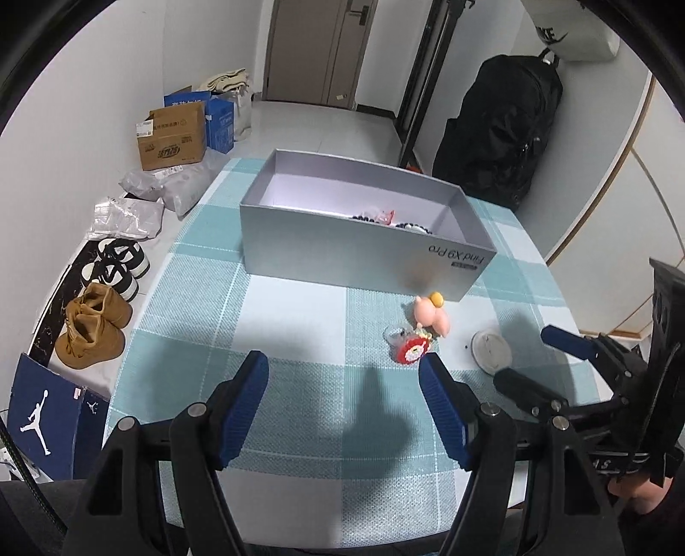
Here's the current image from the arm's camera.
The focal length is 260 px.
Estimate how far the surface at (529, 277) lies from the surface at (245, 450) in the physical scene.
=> 32.8 centimetres
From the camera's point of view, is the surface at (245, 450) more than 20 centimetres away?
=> no
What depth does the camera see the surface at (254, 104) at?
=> 180.0 centimetres
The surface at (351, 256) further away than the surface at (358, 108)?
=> no
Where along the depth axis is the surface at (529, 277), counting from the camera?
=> 25.9 centimetres
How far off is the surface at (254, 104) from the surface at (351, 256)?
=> 242.8 centimetres
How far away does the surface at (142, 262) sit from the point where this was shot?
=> 61.6 centimetres
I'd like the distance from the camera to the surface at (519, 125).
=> 33.3 centimetres
